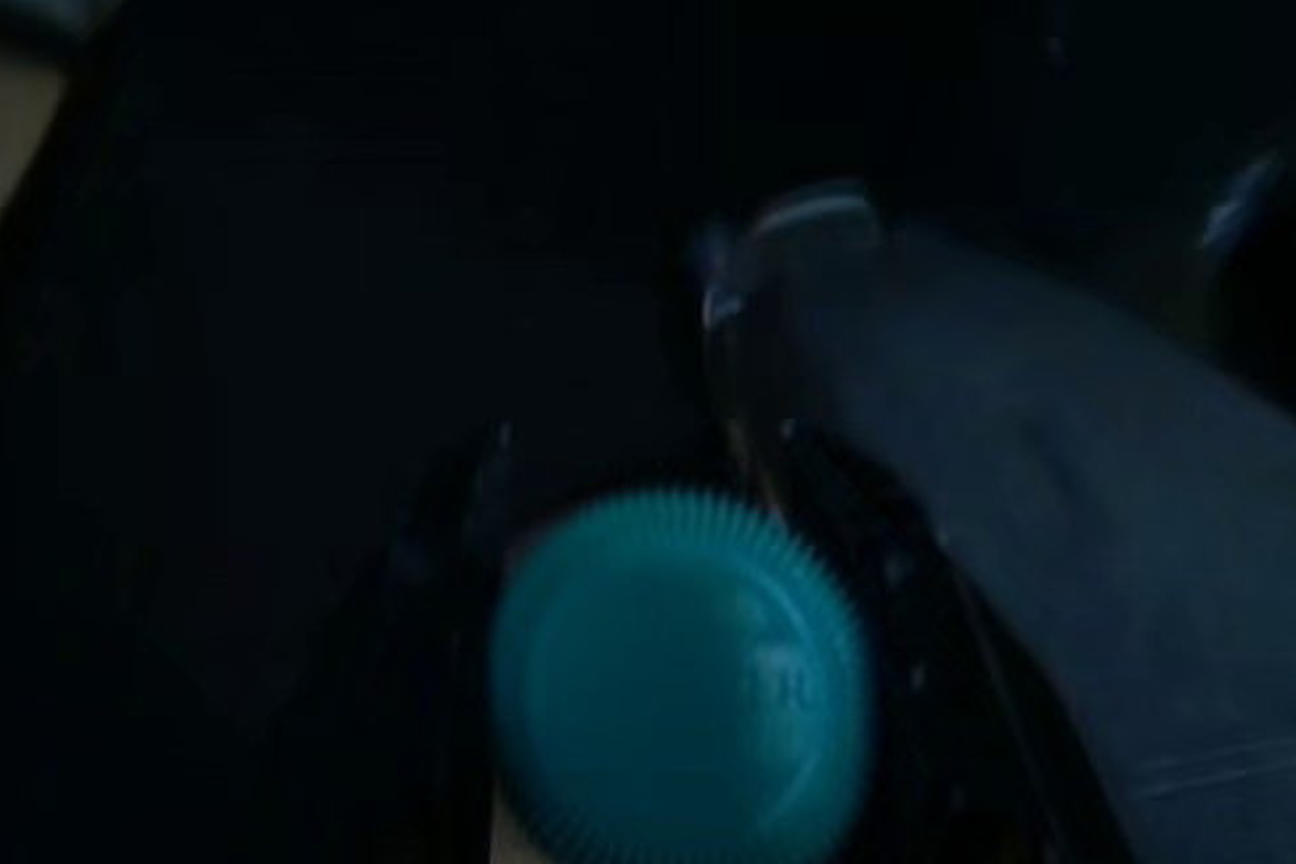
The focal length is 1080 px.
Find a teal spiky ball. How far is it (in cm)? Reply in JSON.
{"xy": [682, 677], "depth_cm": 7.6}
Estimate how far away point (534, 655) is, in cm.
7.8
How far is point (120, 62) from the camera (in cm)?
60.2
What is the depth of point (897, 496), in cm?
9.1
